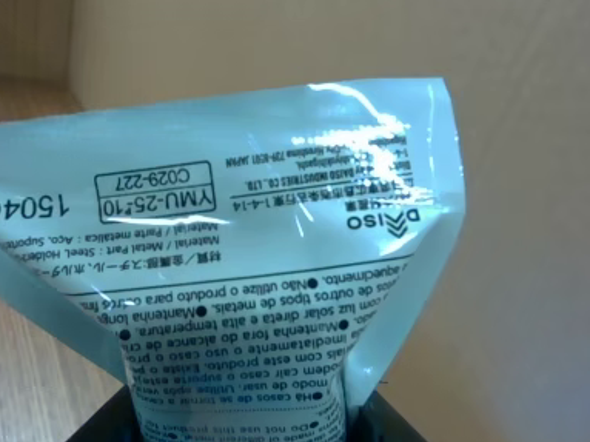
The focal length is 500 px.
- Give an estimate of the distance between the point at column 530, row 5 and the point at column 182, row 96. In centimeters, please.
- 30.5 centimetres.
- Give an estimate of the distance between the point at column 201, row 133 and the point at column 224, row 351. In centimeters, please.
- 2.9 centimetres.
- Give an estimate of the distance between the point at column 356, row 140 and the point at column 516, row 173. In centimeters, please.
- 13.3 centimetres.
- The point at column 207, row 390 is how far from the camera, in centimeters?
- 6.8 centimetres.
